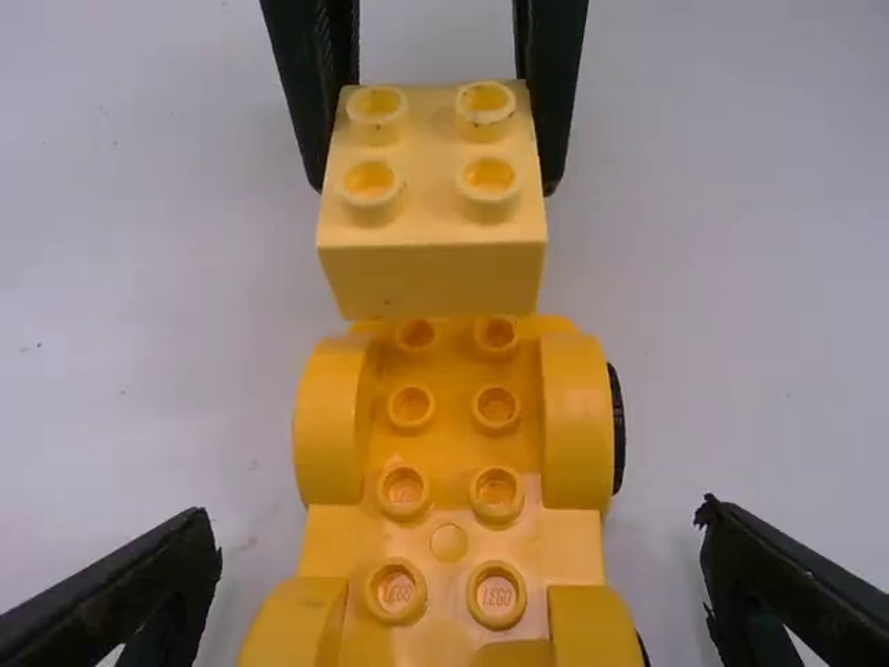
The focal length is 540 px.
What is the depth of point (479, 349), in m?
0.109
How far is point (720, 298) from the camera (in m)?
0.142
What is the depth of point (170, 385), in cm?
13.8
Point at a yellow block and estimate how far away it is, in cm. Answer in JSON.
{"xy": [434, 221], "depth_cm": 7.5}
